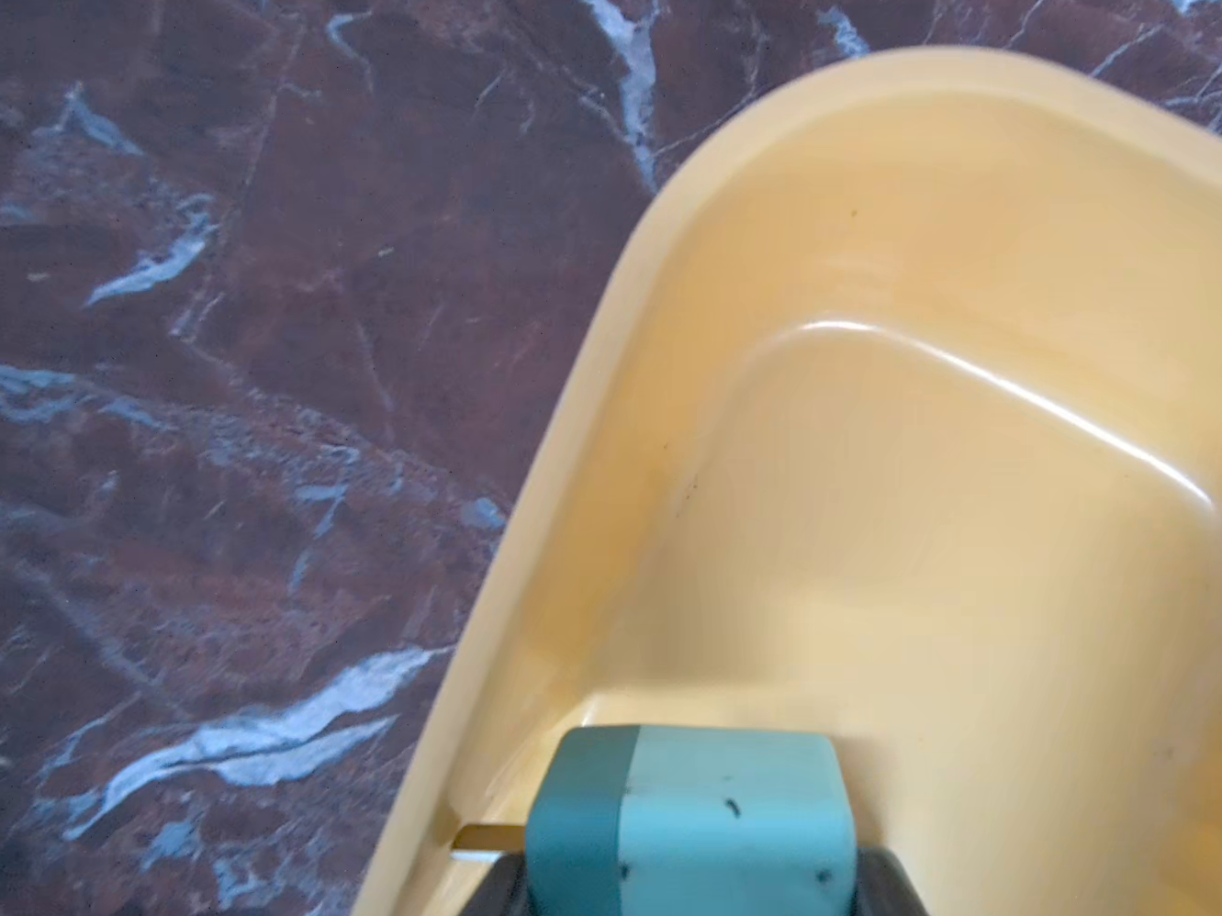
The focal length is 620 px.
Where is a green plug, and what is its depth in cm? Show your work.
Location: (733, 884)
Opposite edges: (533, 906), (851, 910)
Span in the image = sqrt((851 - 533)**2 + (910 - 906)**2) = 318 px
True span ~ 4.3 cm
Distance from the camera = focal length * true span / span in the image = 620 * 4.3 / 318 = 8.4 cm
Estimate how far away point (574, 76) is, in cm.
14.9
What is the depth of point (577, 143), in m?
0.149
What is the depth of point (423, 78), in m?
0.149
